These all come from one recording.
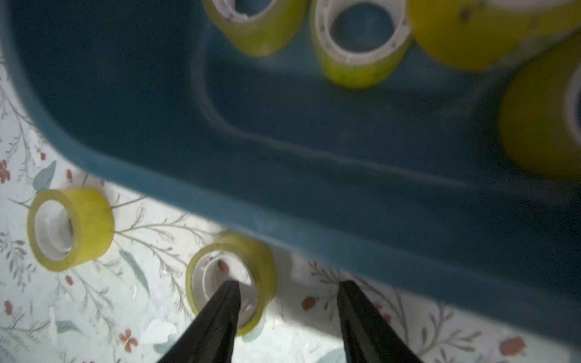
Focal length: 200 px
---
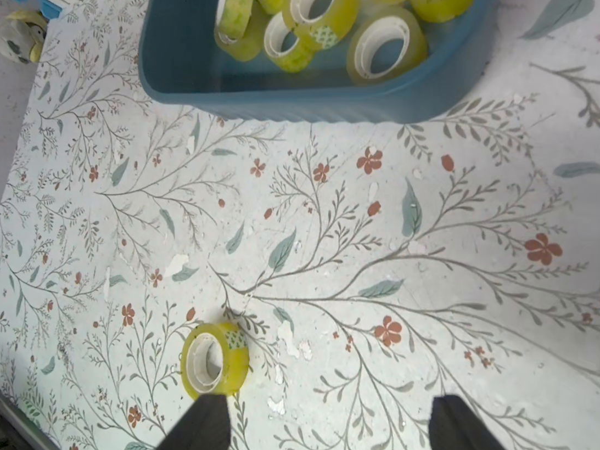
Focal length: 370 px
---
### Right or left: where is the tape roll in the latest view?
Left.

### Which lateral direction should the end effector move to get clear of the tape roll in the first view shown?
Right.

